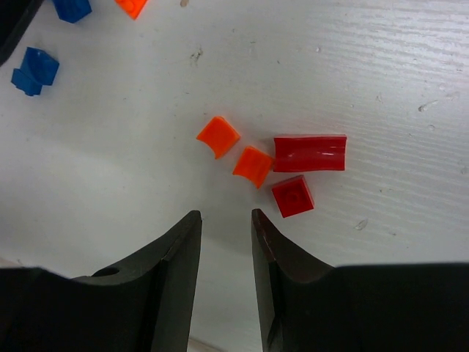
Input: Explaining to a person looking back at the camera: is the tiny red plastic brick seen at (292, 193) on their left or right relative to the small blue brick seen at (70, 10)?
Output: left
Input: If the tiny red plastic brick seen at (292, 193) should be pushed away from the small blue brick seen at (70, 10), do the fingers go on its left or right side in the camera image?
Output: left
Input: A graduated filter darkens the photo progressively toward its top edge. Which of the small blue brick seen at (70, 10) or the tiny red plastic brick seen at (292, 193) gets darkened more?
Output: the small blue brick
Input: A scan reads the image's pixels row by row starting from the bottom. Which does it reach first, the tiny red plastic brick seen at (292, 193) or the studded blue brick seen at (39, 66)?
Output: the tiny red plastic brick
